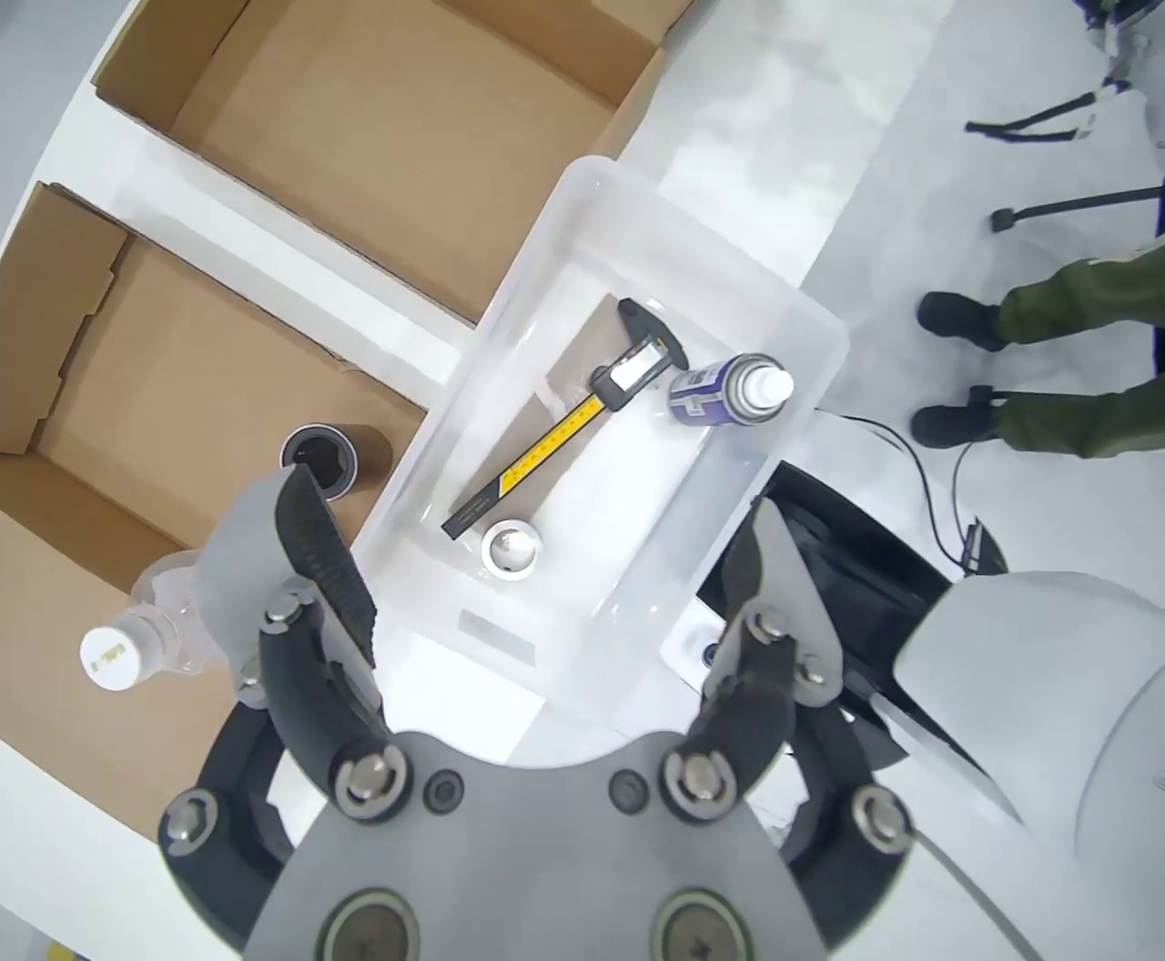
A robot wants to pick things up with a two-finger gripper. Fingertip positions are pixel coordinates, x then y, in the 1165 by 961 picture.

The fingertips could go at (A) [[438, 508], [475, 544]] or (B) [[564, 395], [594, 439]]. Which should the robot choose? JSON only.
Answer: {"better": "B", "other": "off_balance"}

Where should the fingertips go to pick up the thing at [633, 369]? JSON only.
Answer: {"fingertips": [[565, 394], [600, 434]]}

